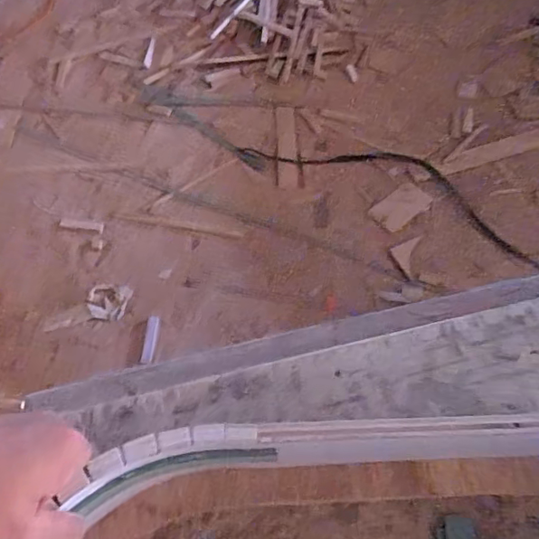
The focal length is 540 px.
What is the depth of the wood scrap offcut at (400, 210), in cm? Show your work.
Edges: (378, 223), (423, 190)
Physical size ≈ 16.2 cm
Size in the image = √((423 − 378)² + (223 − 190)²) = 56 px
Distance = focal length × physical size ÷ size in the image = 540 × 16.2 ÷ 56 = 156.2 cm
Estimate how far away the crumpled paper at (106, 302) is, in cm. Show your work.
Edges: (85, 301), (129, 301)
Physical size ≈ 11.7 cm
Size in the image = 129 − 85 = 44 px
Distance = focal length × physical size ÷ size in the image = 540 × 11.7 ÷ 44 = 143.6 cm
